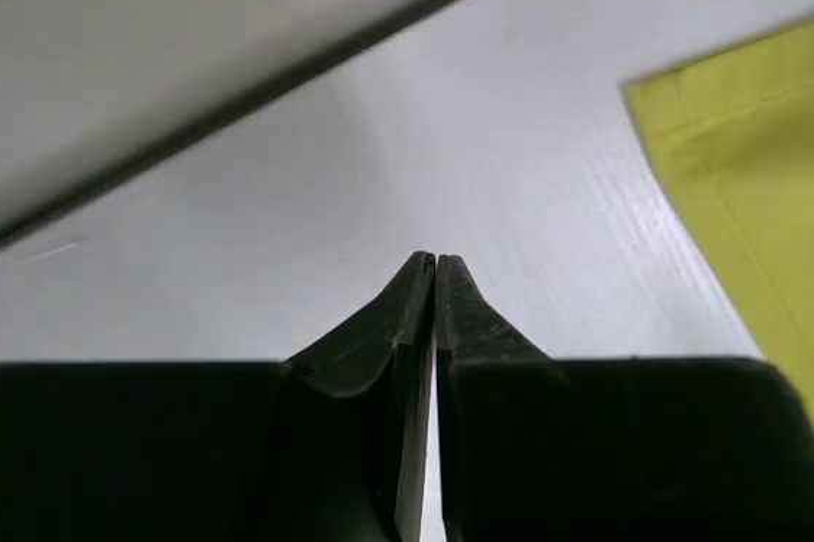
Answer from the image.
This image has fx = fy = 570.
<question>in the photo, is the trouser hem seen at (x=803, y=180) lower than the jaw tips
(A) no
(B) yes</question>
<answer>(A)</answer>
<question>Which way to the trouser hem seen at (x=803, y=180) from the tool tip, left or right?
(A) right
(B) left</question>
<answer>(A)</answer>
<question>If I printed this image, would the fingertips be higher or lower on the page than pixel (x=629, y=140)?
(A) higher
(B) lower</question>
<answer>(B)</answer>
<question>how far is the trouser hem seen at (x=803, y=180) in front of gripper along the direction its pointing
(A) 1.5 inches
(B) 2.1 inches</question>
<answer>(B)</answer>
